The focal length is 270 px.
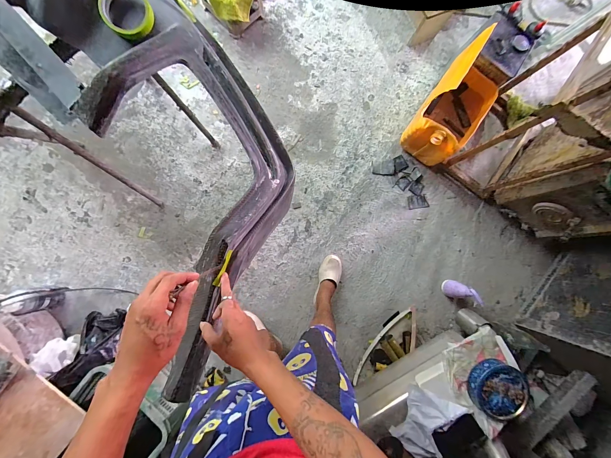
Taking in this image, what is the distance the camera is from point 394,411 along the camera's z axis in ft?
3.139

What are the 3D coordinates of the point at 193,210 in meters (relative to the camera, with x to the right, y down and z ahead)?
(-0.540, -0.088, 1.277)

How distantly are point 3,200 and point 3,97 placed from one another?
1.071 m

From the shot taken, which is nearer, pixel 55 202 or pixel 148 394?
pixel 148 394

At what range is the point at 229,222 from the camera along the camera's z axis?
49.6cm

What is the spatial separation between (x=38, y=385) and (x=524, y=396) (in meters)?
1.538

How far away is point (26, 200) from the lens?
3.969 feet

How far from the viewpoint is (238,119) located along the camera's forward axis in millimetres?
554

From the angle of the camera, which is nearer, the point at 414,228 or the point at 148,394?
the point at 148,394

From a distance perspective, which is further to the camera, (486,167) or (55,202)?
(486,167)

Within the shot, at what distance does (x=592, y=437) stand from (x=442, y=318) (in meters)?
0.862

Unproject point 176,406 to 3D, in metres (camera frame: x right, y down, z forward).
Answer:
(-0.478, 0.657, 0.983)

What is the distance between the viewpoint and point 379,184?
1383mm

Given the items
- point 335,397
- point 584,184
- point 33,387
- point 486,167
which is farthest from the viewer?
point 486,167

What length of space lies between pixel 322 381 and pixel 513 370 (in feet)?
2.516

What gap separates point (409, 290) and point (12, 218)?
1.870 metres

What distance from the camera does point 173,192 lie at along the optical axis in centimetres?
127.2

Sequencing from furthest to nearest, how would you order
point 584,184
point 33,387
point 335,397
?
point 584,184, point 33,387, point 335,397

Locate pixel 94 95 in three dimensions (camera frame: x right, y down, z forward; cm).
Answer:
(-36.3, -23.1, 45.7)

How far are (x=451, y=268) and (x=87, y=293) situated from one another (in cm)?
179.2

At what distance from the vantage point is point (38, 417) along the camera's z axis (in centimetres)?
79.0

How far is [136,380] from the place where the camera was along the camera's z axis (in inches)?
12.12

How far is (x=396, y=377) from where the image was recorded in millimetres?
1029
